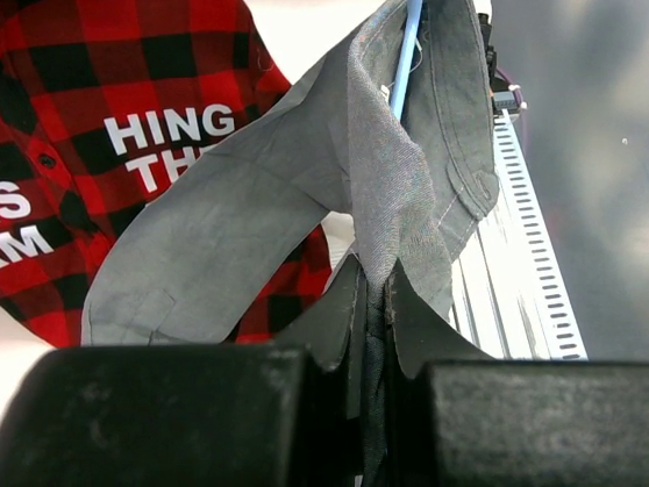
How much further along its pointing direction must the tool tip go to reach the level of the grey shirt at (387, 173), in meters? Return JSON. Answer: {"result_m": 0.011}
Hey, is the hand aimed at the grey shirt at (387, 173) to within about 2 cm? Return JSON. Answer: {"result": false}
